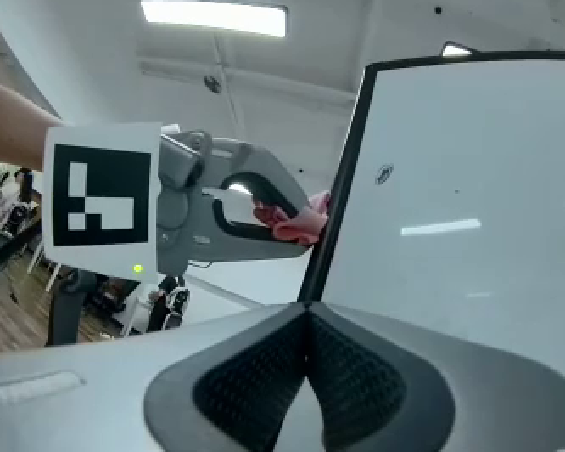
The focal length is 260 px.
Could you check if pixel x=104, y=189 is closer to the camera than 20 centimetres? Reply YES or NO.
YES
I need to know which is nearer the camera, pixel x=89, y=90 or pixel x=346, y=381.
Pixel x=346, y=381
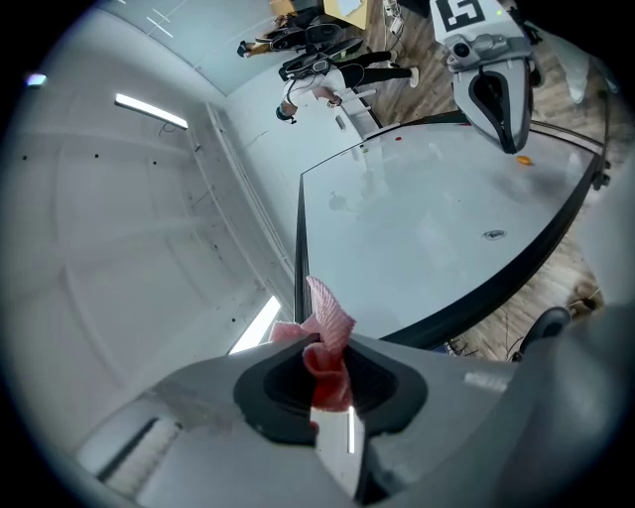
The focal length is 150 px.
Could you check if pixel x=445, y=264 is closer to the camera than 8 centimetres? Reply YES or NO.
NO
I need to know which is nearer the camera, pixel x=331, y=174 or pixel x=239, y=136.
Pixel x=331, y=174
